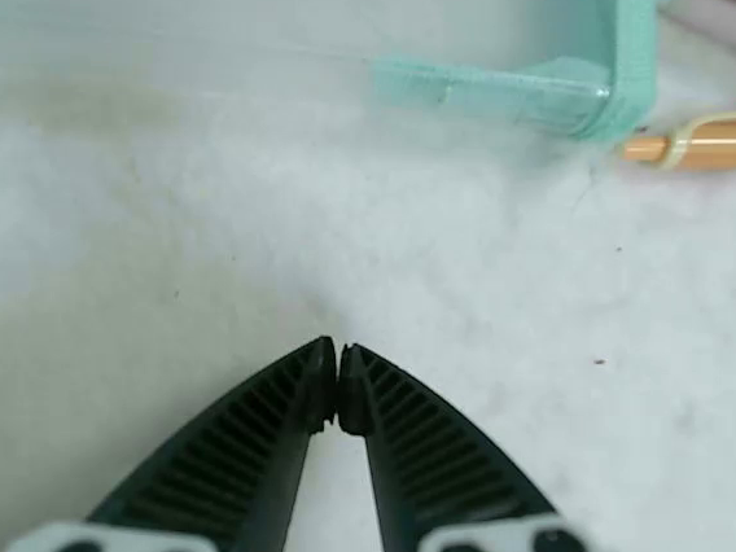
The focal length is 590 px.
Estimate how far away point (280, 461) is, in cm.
10.4
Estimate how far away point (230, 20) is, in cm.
18.8
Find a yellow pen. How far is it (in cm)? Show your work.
Pixel: (710, 143)
Edges: (696, 119), (698, 170)
Size in pixels = √((698 − 696)² + (170 − 119)²) = 51 px
True size ≈ 1.6 cm
Depth = focal length × true size / size in pixels = 590 × 1.6 / 51 = 18.5 cm
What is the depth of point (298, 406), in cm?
11.6
